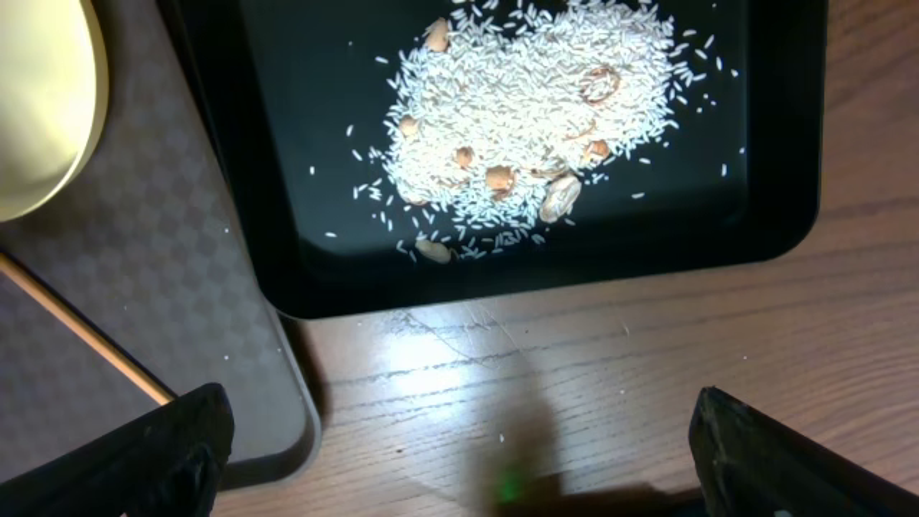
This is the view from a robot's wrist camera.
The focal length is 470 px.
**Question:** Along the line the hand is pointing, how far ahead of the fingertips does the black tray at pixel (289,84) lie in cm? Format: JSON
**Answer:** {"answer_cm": 18.9}

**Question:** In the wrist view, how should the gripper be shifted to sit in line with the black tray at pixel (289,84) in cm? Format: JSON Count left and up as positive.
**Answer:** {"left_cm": 8.9, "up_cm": 5.2}

